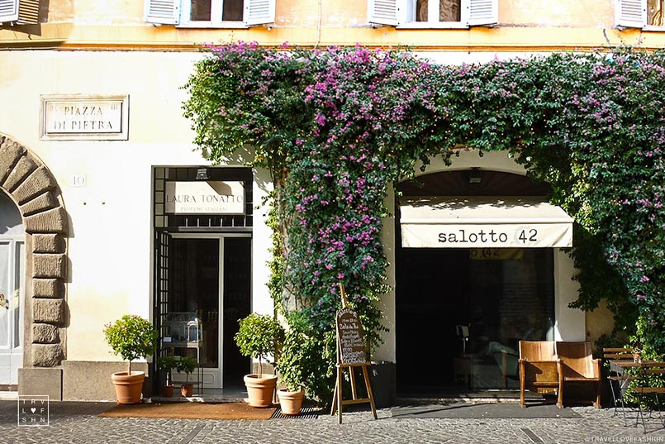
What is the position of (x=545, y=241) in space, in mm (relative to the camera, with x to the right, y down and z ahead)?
(2690, 240, 10586)

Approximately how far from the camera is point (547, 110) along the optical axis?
10.9m

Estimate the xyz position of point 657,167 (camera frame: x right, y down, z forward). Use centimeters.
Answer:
(411, -69, 1059)

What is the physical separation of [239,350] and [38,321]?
277 cm

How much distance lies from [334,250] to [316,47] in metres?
2.85

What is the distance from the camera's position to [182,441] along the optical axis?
9.00m

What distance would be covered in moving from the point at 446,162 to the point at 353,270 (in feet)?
6.45

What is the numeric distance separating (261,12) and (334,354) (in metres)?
4.76

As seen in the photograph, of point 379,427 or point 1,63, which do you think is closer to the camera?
point 379,427

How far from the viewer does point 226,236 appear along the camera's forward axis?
39.5 ft

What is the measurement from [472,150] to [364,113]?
5.88ft

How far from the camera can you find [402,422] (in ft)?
32.8

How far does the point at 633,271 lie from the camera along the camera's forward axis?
1062 centimetres

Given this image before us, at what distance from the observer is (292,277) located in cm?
1094

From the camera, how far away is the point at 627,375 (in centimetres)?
1040

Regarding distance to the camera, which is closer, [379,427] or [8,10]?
[379,427]

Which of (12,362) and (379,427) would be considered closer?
(379,427)

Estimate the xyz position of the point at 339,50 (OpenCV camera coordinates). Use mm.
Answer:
(87, -2262, 11094)

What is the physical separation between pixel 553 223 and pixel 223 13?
5.40 meters

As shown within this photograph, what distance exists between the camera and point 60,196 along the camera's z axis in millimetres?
11539

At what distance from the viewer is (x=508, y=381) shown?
1188cm
